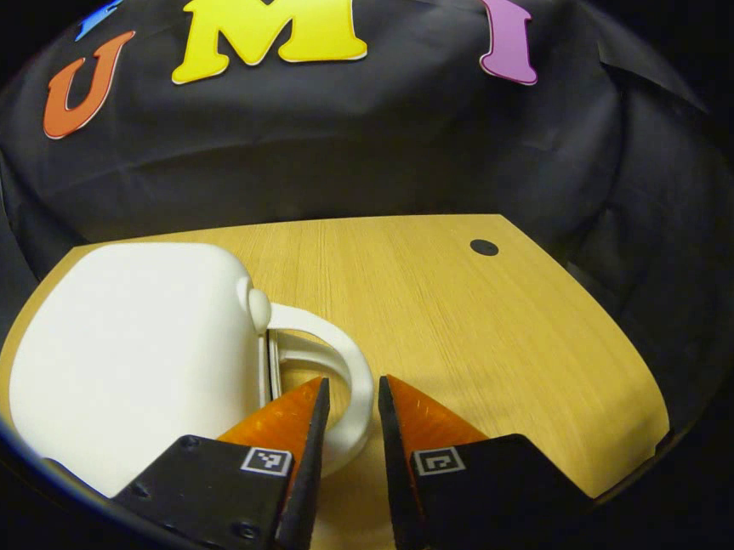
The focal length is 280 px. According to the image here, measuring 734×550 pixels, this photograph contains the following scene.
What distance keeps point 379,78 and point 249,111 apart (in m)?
0.217

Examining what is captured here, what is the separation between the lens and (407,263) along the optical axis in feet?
1.317

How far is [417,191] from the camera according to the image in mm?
491

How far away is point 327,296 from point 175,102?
45.0cm

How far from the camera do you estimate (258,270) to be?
1.223ft

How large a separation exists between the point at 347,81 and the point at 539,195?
0.527 m

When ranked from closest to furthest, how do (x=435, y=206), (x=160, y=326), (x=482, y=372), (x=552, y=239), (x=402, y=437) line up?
(x=402, y=437), (x=160, y=326), (x=482, y=372), (x=435, y=206), (x=552, y=239)

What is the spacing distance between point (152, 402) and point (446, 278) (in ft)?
1.205

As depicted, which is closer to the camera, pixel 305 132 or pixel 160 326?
pixel 160 326

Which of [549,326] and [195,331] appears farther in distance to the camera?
[549,326]

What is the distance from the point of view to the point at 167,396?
3.75 inches

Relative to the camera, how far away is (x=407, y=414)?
0.102m

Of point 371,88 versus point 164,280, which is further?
point 371,88

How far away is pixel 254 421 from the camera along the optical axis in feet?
0.295

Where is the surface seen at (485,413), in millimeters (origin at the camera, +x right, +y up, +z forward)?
(112, -150, 206)

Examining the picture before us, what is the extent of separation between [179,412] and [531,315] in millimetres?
384

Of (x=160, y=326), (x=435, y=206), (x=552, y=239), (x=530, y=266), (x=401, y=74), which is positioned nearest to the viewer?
(x=160, y=326)

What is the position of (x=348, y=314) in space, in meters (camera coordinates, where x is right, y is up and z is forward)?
(-0.022, -0.053, 0.314)

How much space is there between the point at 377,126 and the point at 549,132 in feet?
1.344

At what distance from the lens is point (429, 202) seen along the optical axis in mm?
514

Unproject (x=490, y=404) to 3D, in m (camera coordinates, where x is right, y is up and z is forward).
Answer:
(0.120, -0.143, 0.214)

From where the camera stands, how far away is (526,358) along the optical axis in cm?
25.7

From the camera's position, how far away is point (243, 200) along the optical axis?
43.4cm
